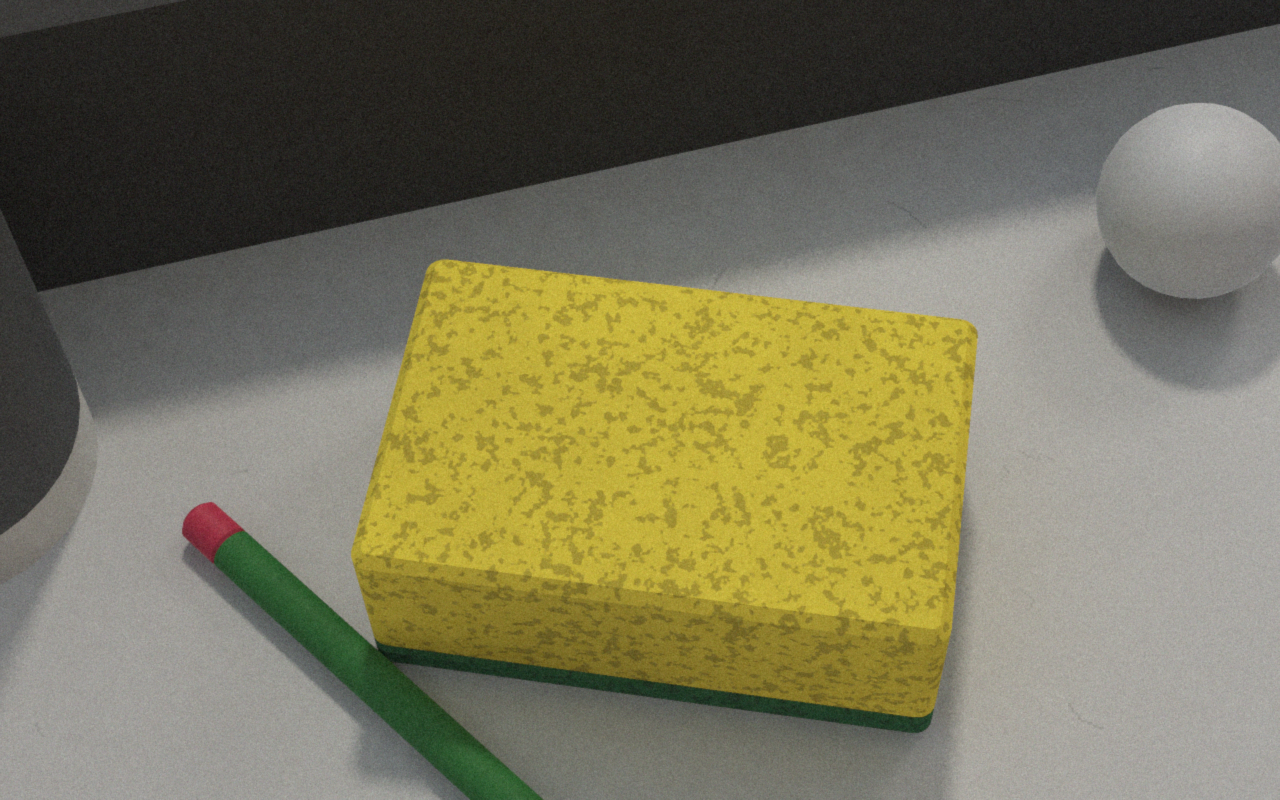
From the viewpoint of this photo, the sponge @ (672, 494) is 37 centimetres away.
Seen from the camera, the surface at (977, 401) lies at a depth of 43 centimetres.
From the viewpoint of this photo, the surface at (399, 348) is 44 centimetres away.
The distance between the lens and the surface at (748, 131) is 47 centimetres.
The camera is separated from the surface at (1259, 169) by 41 centimetres.
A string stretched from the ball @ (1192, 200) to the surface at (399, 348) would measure 16 centimetres.
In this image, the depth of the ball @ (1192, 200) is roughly 41 centimetres.
